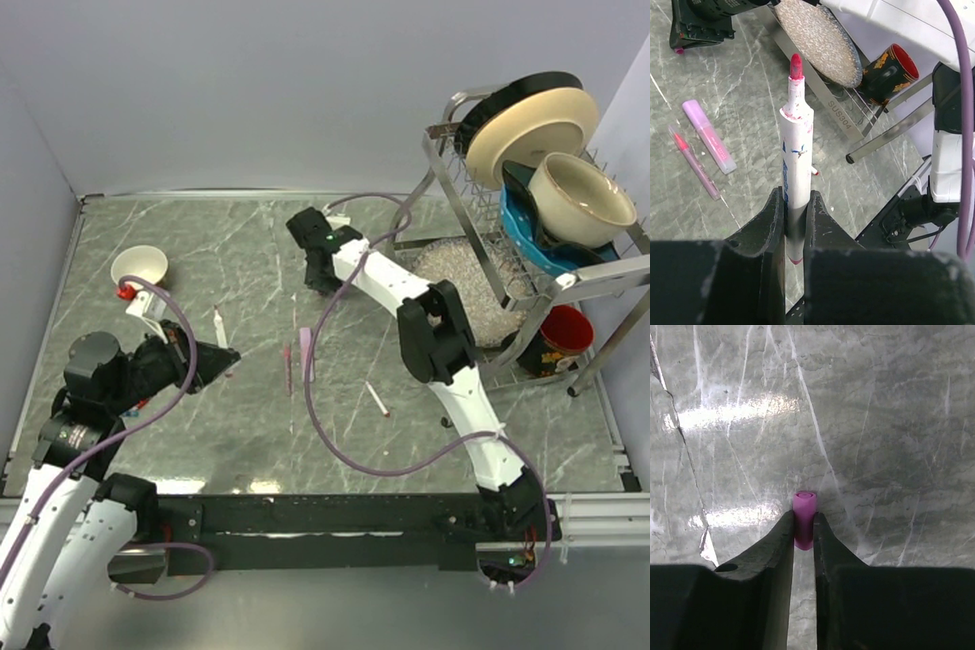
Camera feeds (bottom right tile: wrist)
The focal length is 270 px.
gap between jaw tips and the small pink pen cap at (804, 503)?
Roughly 1.5 cm
